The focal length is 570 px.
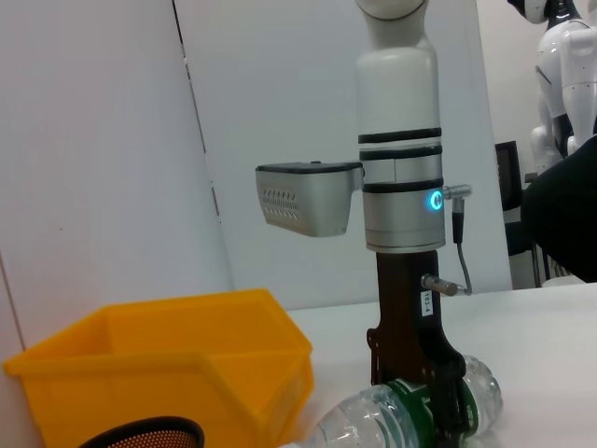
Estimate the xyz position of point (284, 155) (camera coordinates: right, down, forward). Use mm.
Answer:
(-12, -97, 778)

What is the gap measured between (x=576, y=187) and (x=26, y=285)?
91.1cm

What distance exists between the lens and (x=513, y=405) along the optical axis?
46.3cm

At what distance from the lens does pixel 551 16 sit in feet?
5.854

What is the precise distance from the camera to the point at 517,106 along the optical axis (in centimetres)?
251.7

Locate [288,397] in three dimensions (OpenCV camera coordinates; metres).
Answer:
(-0.003, 0.136, 0.455)

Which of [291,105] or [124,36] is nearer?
[124,36]

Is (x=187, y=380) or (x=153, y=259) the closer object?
(x=187, y=380)

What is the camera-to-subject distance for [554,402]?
457mm

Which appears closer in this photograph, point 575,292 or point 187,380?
point 187,380

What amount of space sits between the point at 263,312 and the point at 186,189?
0.290 metres

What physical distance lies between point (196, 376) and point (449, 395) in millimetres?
174

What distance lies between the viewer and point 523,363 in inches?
20.88

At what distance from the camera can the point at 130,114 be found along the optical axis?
65.2cm

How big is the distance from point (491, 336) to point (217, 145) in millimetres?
437

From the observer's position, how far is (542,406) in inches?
17.87

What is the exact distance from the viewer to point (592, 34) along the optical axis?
1.623m

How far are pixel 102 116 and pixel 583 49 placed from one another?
1.523m

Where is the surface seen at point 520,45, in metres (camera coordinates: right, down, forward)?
(0.973, -0.773, 2.449)

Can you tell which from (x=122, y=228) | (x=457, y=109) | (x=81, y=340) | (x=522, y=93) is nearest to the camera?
(x=81, y=340)

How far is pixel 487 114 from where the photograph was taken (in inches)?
27.53

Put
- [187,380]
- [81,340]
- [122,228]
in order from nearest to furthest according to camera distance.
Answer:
[187,380]
[81,340]
[122,228]

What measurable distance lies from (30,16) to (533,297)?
2.037 feet
